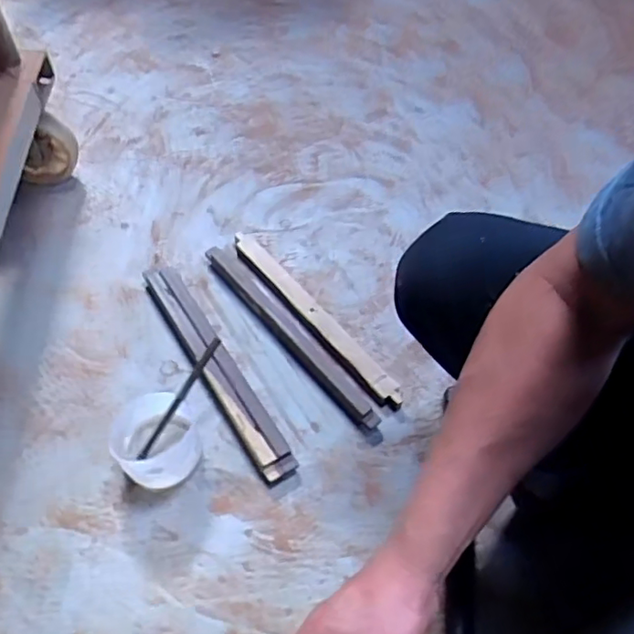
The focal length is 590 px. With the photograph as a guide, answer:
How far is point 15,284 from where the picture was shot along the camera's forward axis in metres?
0.854

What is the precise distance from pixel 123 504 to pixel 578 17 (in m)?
1.398

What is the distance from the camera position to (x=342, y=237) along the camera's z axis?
94.6 centimetres

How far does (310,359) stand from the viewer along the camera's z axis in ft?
2.643

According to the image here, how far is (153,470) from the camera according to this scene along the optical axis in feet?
2.138

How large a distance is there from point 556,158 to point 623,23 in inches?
21.58

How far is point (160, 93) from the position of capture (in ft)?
3.779

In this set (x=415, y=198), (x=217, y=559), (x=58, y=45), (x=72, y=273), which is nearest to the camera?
(x=217, y=559)

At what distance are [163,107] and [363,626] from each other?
3.303 ft

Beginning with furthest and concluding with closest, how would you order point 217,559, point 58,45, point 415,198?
point 58,45
point 415,198
point 217,559

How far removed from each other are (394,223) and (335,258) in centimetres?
12.9

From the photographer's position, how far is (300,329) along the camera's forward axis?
82.5 centimetres

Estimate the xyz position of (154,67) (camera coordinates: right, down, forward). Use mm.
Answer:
(-326, -503, 1194)

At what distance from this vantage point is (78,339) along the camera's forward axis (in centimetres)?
82.5

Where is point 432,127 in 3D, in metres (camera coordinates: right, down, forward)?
(0.216, -0.355, 1.111)

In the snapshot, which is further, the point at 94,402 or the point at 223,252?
the point at 223,252

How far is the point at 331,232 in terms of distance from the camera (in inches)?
37.36

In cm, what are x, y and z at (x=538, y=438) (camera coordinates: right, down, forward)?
(15.2, 8.4, 40.6)

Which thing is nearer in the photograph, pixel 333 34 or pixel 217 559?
pixel 217 559

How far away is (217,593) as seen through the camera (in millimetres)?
644

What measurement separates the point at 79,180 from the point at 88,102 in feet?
0.702

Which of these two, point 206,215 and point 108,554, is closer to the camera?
point 108,554

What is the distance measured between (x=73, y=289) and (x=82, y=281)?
0.018 m
